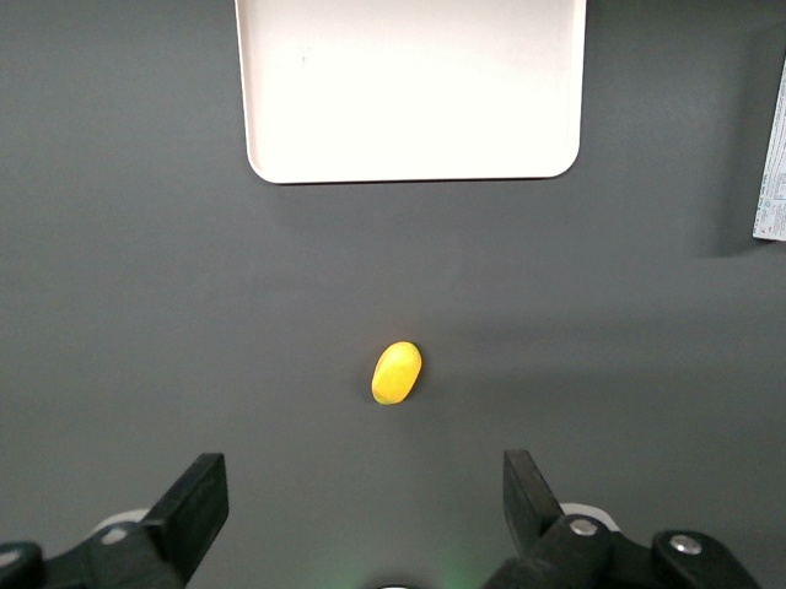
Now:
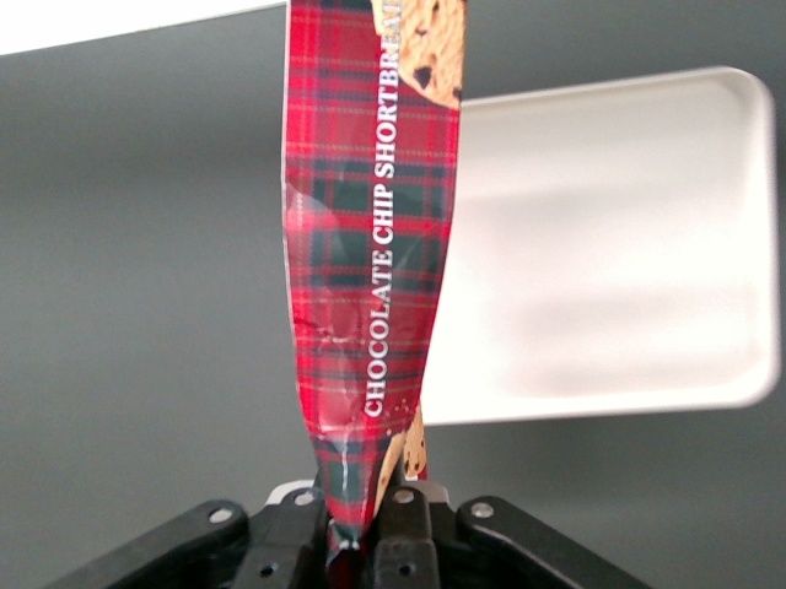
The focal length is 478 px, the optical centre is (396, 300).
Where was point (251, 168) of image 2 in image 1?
out of view
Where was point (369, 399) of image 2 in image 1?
out of view
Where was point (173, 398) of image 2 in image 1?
[133, 148]
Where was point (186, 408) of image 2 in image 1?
[143, 157]
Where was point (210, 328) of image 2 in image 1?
[166, 90]
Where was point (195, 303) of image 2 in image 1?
[154, 67]
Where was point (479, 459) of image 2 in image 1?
[372, 209]
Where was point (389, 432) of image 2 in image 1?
moved
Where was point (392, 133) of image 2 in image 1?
out of view
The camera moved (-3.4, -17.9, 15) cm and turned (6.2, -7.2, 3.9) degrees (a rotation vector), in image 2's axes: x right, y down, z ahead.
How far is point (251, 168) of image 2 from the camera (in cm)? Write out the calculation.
In image 1: out of view, so can't triangulate
Estimated depth: about 38.9 cm
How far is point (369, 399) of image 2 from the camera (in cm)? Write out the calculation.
In image 1: out of view, so can't triangulate
Estimated depth: about 10.3 cm
